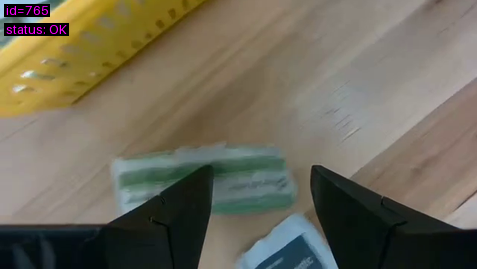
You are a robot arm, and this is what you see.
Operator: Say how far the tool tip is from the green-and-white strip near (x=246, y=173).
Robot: 0.008 m.
